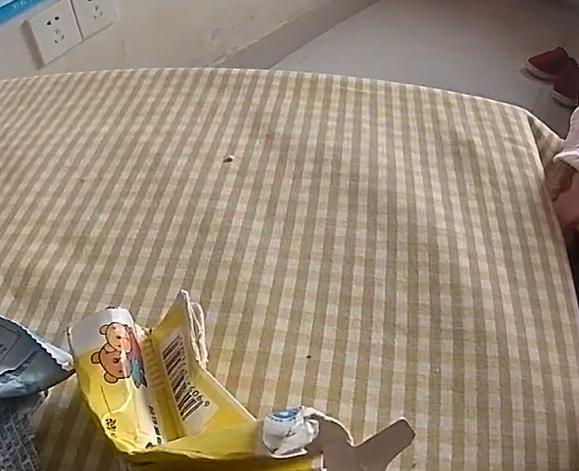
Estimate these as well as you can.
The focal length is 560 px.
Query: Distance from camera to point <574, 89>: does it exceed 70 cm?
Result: yes
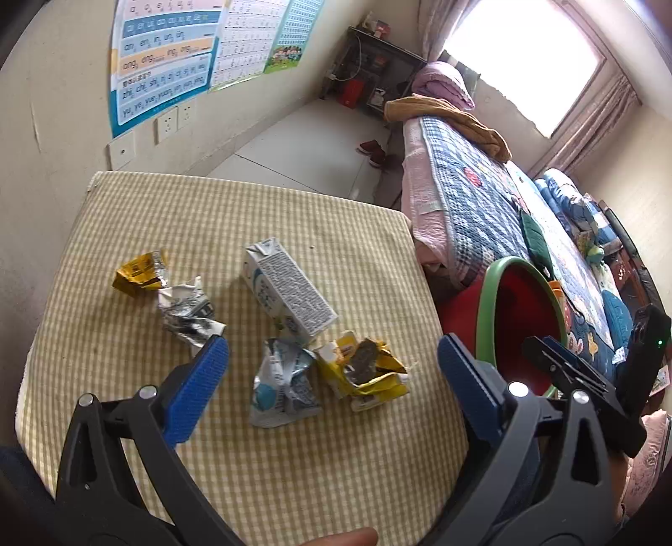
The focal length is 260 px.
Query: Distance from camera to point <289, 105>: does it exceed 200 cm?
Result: no
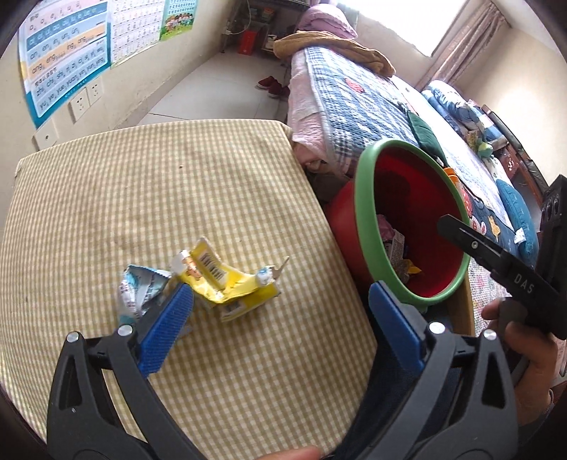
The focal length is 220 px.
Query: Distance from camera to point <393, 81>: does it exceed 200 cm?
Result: no
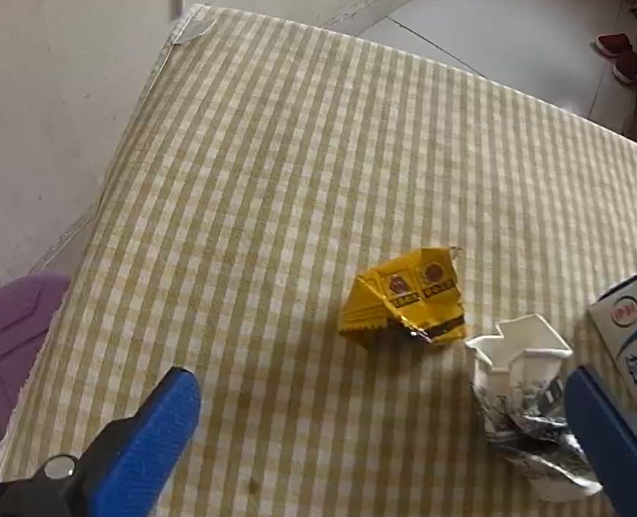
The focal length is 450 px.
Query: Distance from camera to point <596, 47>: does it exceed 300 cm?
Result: no
